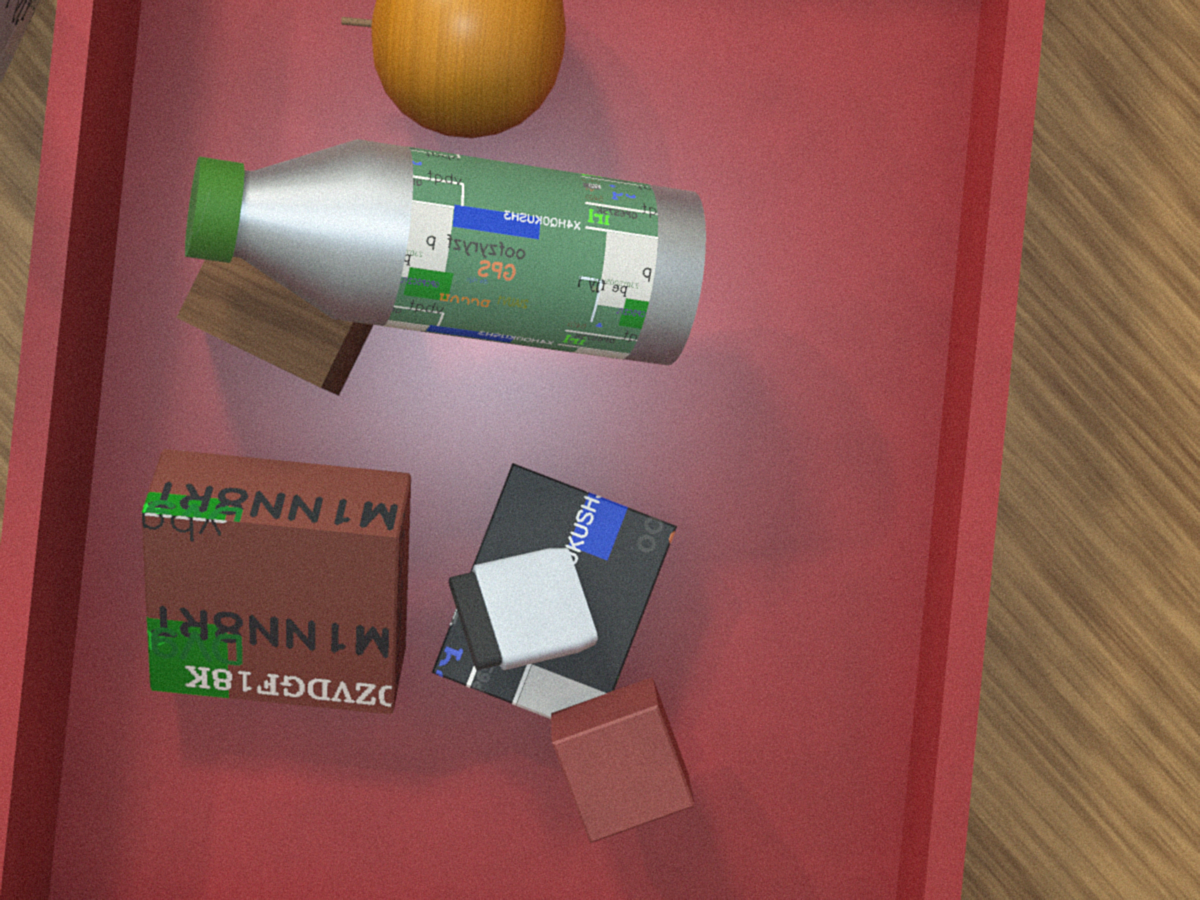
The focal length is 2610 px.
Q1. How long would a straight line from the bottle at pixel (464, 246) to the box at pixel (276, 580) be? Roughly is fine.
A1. 124 millimeters

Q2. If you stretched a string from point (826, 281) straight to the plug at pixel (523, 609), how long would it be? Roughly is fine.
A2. 153 millimeters

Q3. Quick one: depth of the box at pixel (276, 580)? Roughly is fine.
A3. 805 millimeters

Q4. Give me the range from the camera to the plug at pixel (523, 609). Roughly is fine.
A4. 813 millimeters

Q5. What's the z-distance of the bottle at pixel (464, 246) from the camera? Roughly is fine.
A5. 763 millimeters

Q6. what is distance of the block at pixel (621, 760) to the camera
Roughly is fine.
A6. 796 millimeters

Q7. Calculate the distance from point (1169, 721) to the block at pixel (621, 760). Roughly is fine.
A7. 193 millimeters

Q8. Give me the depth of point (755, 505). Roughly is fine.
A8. 862 millimeters

